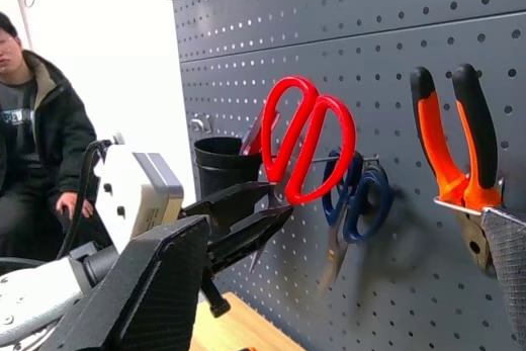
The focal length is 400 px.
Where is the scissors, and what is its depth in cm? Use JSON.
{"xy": [354, 203], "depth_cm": 34.9}
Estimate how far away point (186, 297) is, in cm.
8.4
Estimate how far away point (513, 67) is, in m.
0.257
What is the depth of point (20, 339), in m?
0.236
